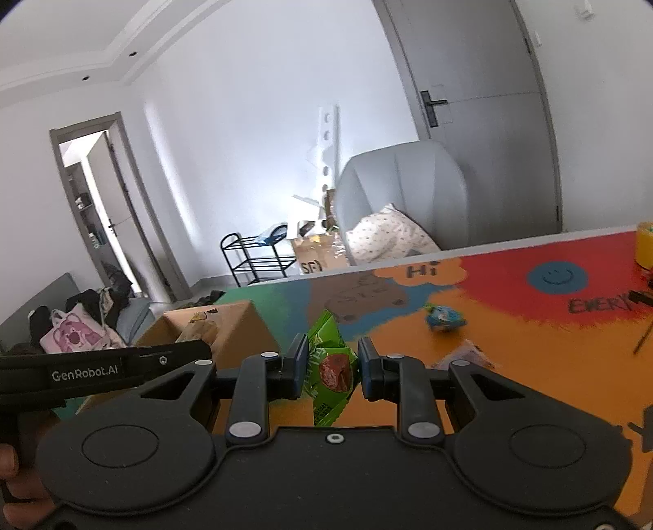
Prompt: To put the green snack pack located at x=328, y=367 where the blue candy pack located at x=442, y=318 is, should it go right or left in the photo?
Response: right

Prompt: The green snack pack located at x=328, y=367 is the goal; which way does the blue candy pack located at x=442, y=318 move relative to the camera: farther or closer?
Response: closer

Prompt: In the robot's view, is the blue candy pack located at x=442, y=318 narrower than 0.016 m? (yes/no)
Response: No

